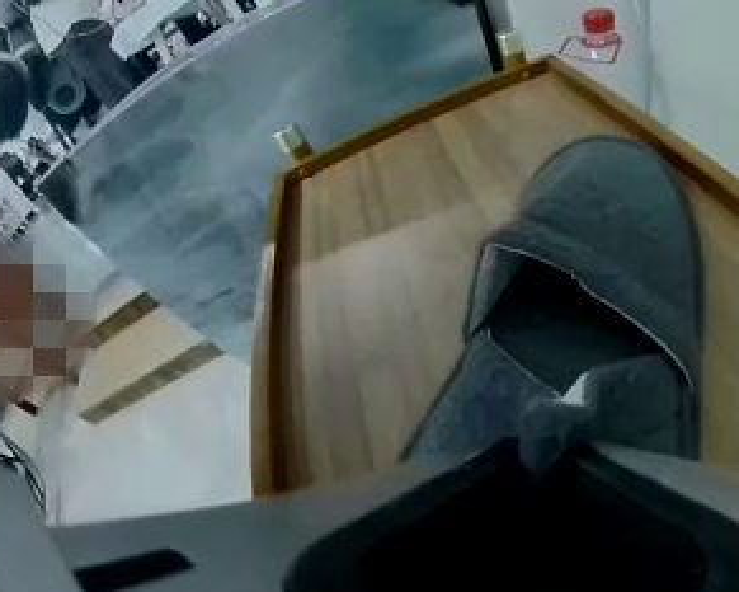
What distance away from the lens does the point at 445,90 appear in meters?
0.366

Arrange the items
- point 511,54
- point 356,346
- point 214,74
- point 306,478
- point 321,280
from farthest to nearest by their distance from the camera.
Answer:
point 214,74 > point 511,54 > point 321,280 > point 356,346 > point 306,478

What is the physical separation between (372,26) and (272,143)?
0.508 ft

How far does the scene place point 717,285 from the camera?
135 millimetres

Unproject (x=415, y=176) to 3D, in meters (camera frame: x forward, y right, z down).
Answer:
(0.301, 0.033, -0.095)

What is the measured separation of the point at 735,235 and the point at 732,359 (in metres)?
0.078

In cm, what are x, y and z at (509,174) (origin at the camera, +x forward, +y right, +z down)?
(25.3, 9.5, -8.8)

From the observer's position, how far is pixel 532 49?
32.4 cm

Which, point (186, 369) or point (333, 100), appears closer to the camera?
point (333, 100)

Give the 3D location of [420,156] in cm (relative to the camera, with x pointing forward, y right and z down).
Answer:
(31.5, 3.8, -11.7)

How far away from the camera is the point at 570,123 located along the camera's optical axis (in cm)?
25.4

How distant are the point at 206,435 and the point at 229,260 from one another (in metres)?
0.981

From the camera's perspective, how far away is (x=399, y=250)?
0.261 meters

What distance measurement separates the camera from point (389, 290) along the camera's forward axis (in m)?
0.244

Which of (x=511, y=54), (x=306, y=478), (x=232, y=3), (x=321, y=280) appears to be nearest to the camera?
(x=306, y=478)

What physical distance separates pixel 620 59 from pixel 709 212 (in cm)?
28.8

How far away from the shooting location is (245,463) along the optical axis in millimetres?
1144

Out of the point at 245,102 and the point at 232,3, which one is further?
the point at 232,3

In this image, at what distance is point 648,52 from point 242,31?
0.428 metres

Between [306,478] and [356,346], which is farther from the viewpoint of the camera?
[356,346]

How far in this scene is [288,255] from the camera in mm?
314

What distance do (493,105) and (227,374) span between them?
51.82 inches

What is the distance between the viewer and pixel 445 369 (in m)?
0.194
